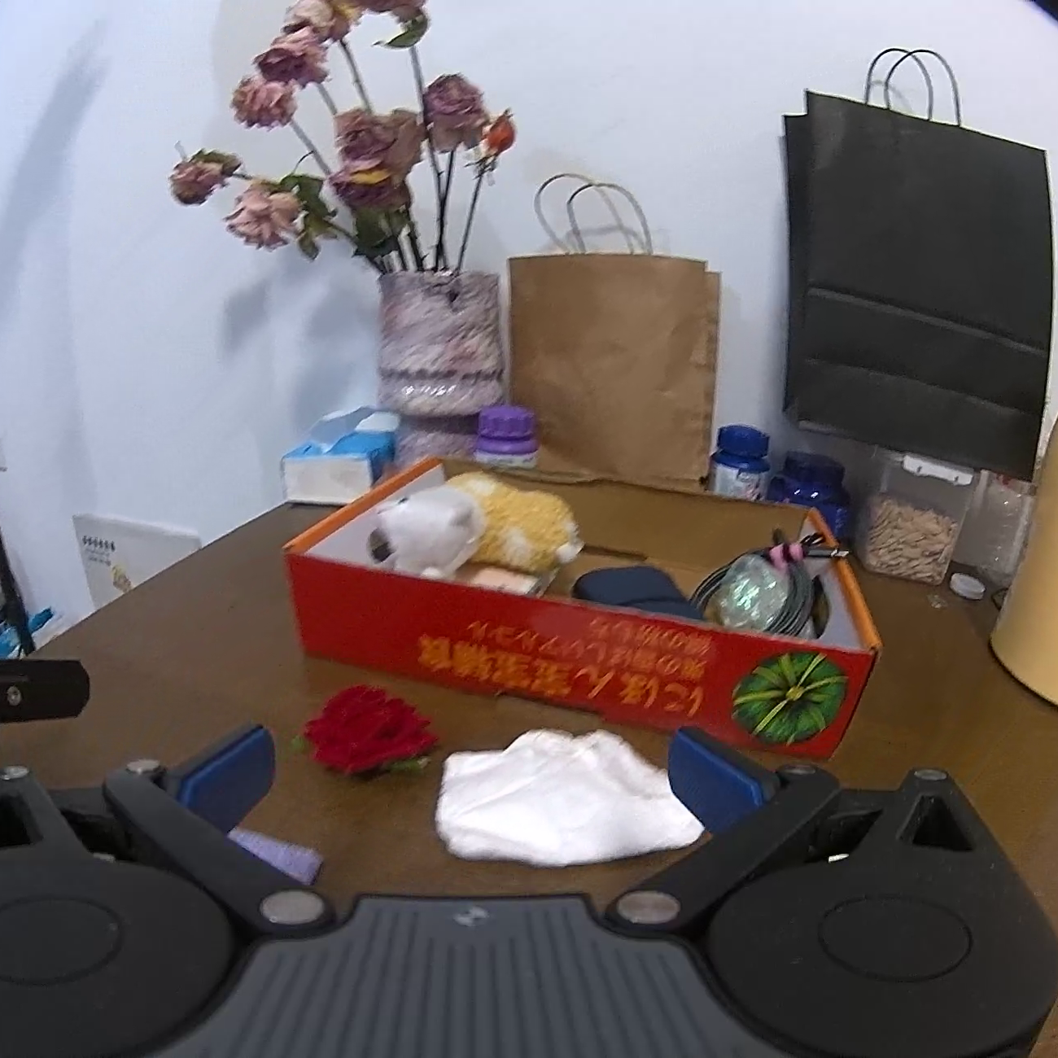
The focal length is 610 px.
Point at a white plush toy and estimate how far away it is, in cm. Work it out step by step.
Pixel: (432, 531)
Endpoints: (387, 549), (484, 518)
Size in the image = √((484 - 387)² + (549 - 518)²) = 102 px
Real size ≈ 6.2 cm
Distance = focal length · real size / size in the image = 610 · 6.2 / 102 = 37.1 cm
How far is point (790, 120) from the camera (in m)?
0.392
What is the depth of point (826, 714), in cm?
26.1
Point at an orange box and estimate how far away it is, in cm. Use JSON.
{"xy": [762, 692], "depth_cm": 26.8}
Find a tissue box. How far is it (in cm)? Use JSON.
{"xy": [347, 453], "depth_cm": 59.6}
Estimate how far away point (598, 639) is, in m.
0.287
